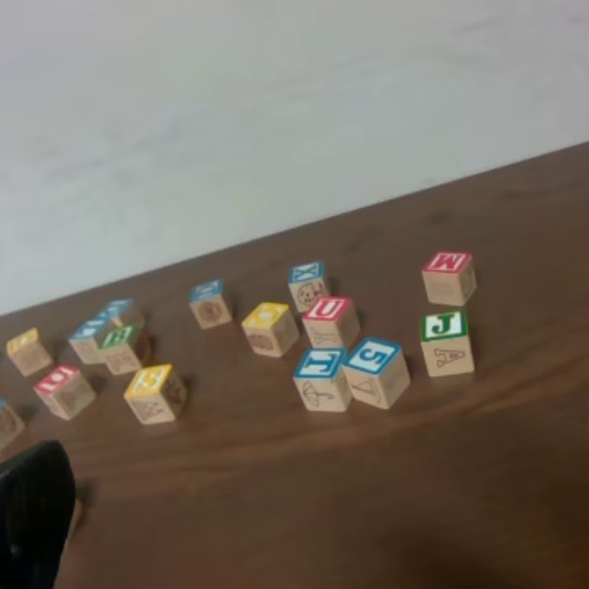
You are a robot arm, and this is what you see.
Q: Camera distance of the block at (375, 365), in cm? No need to be exact.
A: 33
Q: Operator question: is the block at (375, 365) on the right of the gripper? Yes or no?
A: Yes.
